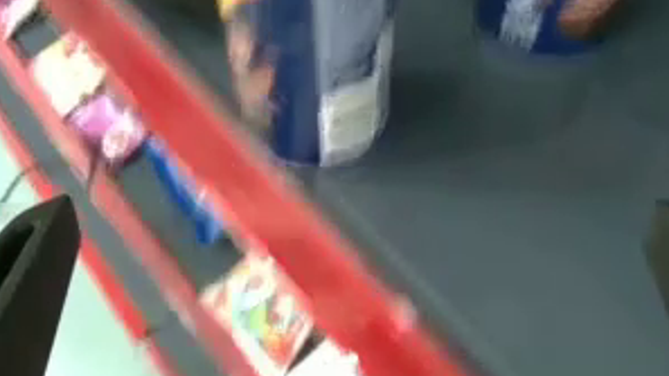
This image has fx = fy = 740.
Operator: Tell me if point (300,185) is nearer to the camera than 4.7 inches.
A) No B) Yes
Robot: A)
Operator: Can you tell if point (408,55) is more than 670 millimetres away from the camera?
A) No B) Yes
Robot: A)
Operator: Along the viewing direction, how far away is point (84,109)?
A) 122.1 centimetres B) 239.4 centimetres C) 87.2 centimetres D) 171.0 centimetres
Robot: C)
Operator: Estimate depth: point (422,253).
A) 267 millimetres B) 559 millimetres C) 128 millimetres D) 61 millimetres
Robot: A)
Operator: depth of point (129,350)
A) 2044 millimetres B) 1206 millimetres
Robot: B)
